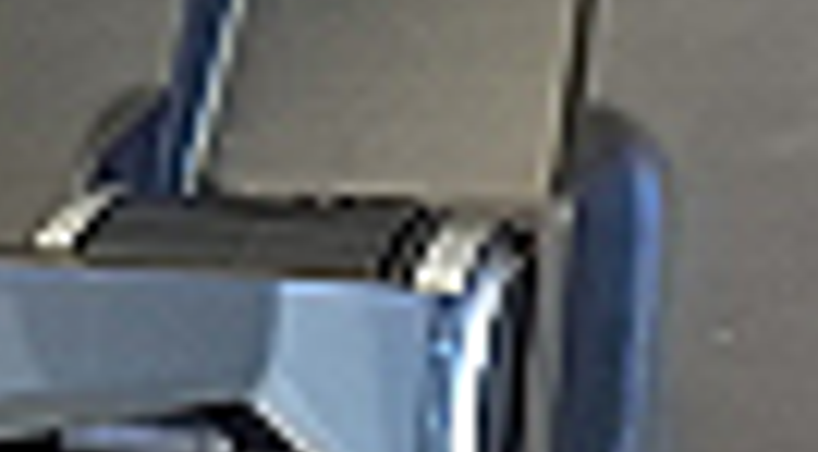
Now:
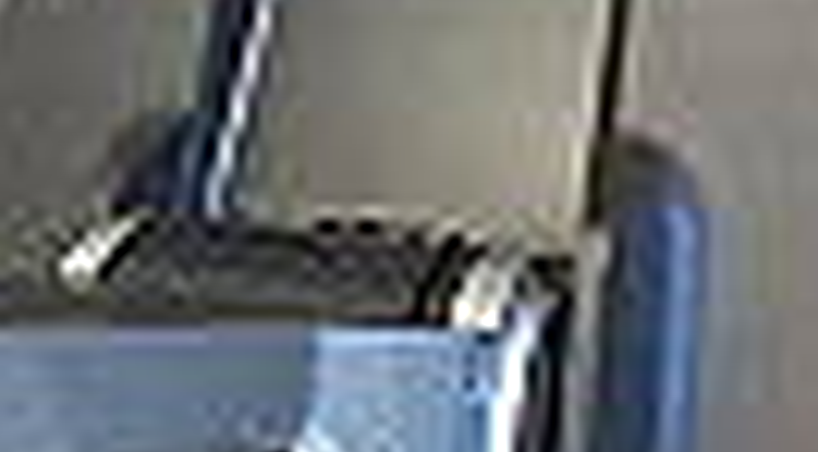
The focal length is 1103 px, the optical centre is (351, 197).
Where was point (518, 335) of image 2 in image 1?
[482, 299]
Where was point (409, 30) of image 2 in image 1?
[382, 8]
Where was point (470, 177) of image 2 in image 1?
[444, 152]
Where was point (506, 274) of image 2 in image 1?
[470, 239]
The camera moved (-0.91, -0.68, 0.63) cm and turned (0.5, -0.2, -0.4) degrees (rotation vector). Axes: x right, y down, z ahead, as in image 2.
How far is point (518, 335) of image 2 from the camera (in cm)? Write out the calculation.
In image 1: (482, 299)
Lens distortion: small
Without the rotation = (482, 299) rotated by (-0.5, 0.2, 0.4) degrees = (485, 310)
Shift in x = 485 − 518 = -33 px
Pixels from centre = 485 − 351 = 134 px
Depth = (focal length × move right − pixels from centre × move ahead) ÷ shift = (1103 × (-0.91) − 134 × 0.63) ÷ (-33) = (-1003.73 − 84.42) ÷ (-33) = -1088.15 ÷ (-33) = 33.0 cm
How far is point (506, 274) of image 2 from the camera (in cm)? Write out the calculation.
In image 1: (470, 239)
Lens distortion: small
Without the rotation = (470, 239) rotated by (-0.5, 0.2, 0.4) degrees = (474, 250)
Shift in x = 474 − 506 = -32 px
Pixels from centre = 474 − 351 = 123 px
Depth = (focal length × move right − pixels from centre × move ahead) ÷ shift = (1103 × (-0.91) − 123 × 0.63) ÷ (-32) = (-1003.73 − 77.49) ÷ (-32) = -1081.22 ÷ (-32) = 33.8 cm
